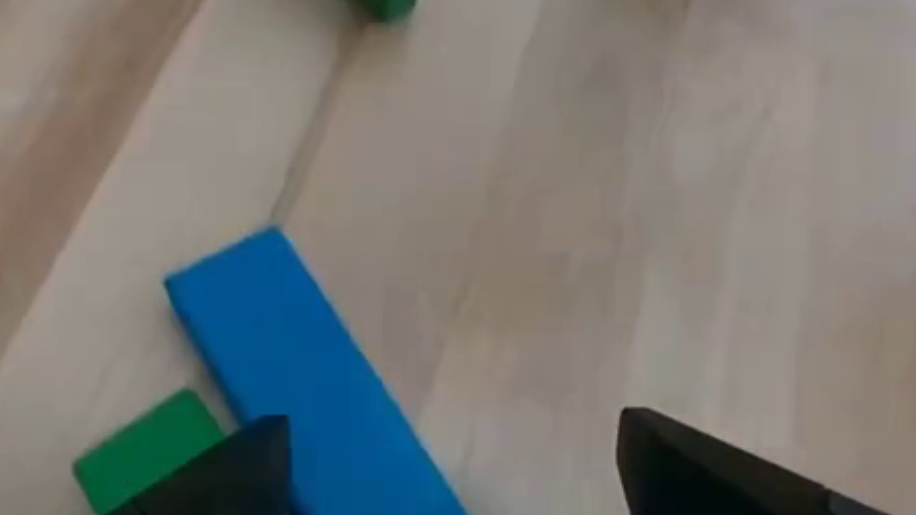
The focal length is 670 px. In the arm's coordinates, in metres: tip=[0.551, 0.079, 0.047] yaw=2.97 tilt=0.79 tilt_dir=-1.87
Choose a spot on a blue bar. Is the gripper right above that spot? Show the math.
Blue bar: pixel (332, 458)
Where the gripper would land: (420, 474)
Error right in the picture ~ -0.018 m
Error up in the picture ~ 0.002 m
Picture right, in the arm's axes = (cos(yaw), sin(yaw)) = (cos(2.97), sin(2.97)) = (-0.985, 0.171)
Picture up, in the arm's axes = (-sin(yaw), cos(yaw)) = (-0.171, -0.985)
Move = error right * picture right + error up * picture up = -0.018 * (-0.985, 0.171) + 0.002 * (-0.171, -0.985) = (0.017, -0.005) m
Target = tip + move = (0.551, 0.079) + (0.017, -0.005) = (0.568, 0.074) m
Length of the move = sqrt(0.017**2 + (-0.005)**2) = 0.018 m
Lined up (within 0.02 m)? 0.018 < 0.02, so yes
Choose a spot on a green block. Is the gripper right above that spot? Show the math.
Green block: pixel (156, 450)
Where the gripper would land: (420, 474)
Error right in the picture ~ -0.053 m
Error up in the picture ~ 0.004 m
Picture right, in the arm's axes = (cos(yaw), sin(yaw)) = (cos(2.97), sin(2.97)) = (-0.985, 0.171)
Picture up, in the arm's axes = (-sin(yaw), cos(yaw)) = (-0.171, -0.985)
Move = error right * picture right + error up * picture up = -0.053 * (-0.985, 0.171) + 0.004 * (-0.171, -0.985) = (0.052, -0.013) m
Target = tip + move = (0.551, 0.079) + (0.052, -0.013) = (0.603, 0.066) m
Length of the move = sqrt(0.052**2 + (-0.013)**2) = 0.054 m
Lined up (within 0.02 m)? 0.054 >= 0.02, so no
